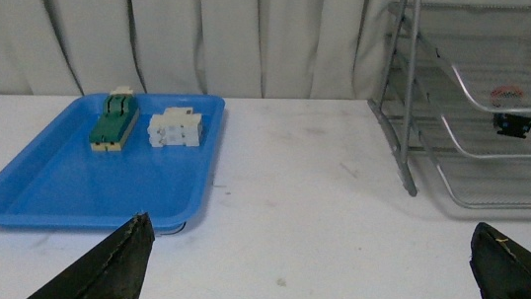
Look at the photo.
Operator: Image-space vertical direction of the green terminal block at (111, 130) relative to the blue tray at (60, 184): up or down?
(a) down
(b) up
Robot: b
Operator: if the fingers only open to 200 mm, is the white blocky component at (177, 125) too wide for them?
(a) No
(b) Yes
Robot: a
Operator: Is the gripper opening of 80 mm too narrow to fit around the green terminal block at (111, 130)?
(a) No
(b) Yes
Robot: a
